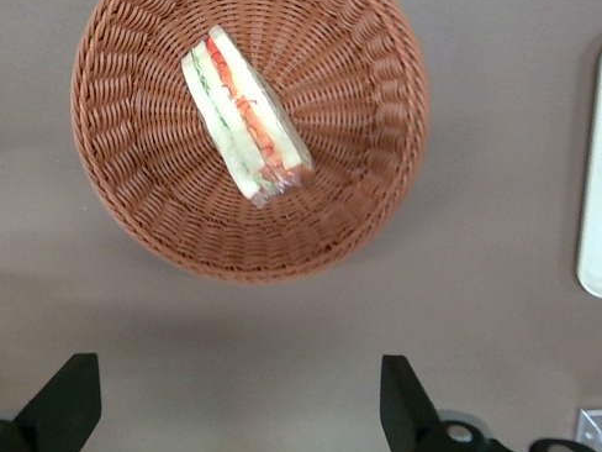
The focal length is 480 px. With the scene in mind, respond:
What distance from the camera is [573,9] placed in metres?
0.414

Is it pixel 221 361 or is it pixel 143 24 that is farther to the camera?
pixel 221 361

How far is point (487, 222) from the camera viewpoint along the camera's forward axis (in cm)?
48.3

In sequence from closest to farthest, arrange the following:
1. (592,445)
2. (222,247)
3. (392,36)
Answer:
(392,36), (222,247), (592,445)

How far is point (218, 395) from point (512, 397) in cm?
33.4

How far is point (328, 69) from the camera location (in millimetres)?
411

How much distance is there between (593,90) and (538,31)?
0.253 feet

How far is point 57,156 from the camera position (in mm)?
449

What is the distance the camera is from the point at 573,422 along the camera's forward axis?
0.572 metres

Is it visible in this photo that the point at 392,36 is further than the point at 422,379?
No

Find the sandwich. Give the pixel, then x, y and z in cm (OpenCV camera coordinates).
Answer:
(244, 119), at (-4.1, -7.8, 34.4)

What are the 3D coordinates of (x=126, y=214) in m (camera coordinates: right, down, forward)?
(-0.154, -0.010, 0.414)

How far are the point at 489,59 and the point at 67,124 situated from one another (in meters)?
0.392

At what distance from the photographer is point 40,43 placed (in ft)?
1.354

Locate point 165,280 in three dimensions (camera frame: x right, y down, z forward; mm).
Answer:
(-142, 58, 499)

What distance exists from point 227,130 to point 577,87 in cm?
32.2

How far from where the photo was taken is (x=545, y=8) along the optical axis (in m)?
0.413

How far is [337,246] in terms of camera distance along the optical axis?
1.404 ft

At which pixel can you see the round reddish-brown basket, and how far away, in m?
(128, 166), 0.426 m
